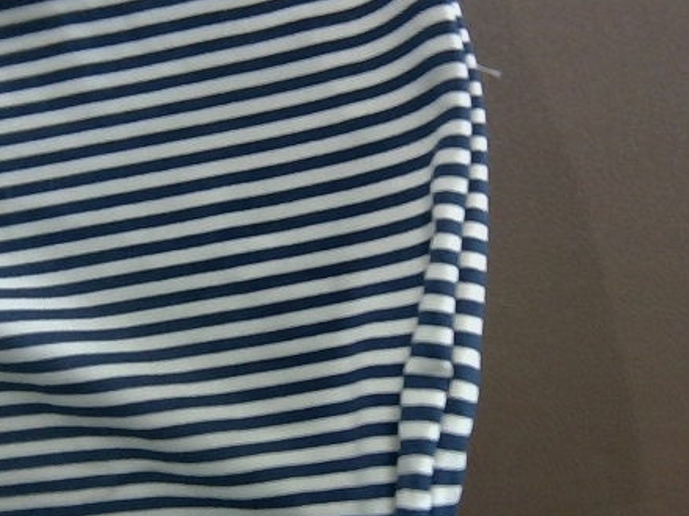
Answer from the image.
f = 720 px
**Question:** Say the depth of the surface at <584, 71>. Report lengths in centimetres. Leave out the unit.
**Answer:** 16.9

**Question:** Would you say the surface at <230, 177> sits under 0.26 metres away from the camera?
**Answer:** Yes.

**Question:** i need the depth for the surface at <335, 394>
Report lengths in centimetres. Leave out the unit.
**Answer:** 15.3

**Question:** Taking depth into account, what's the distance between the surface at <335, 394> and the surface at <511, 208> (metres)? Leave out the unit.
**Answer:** 0.059

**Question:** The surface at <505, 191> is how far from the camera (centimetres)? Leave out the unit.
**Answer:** 16.8

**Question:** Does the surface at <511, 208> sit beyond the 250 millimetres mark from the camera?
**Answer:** No.

